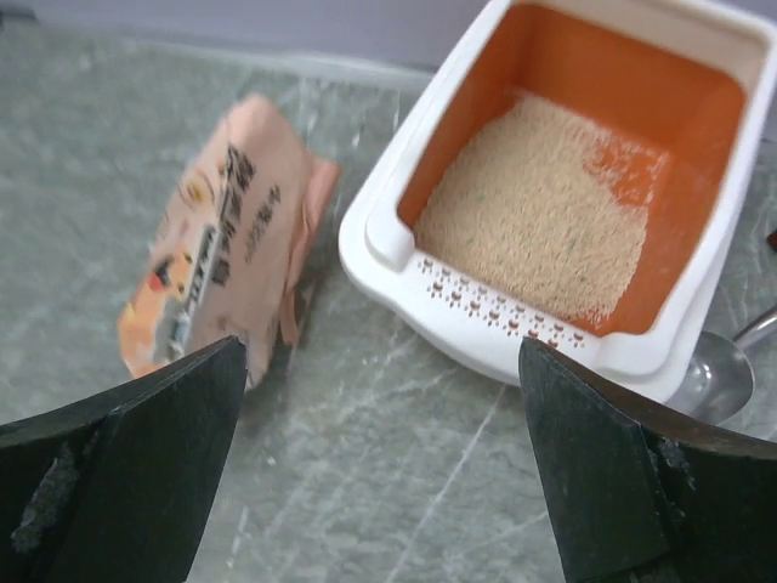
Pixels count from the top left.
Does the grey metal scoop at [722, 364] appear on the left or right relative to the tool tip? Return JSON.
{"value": "right"}

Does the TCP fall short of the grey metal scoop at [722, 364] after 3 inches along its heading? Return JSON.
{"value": true}

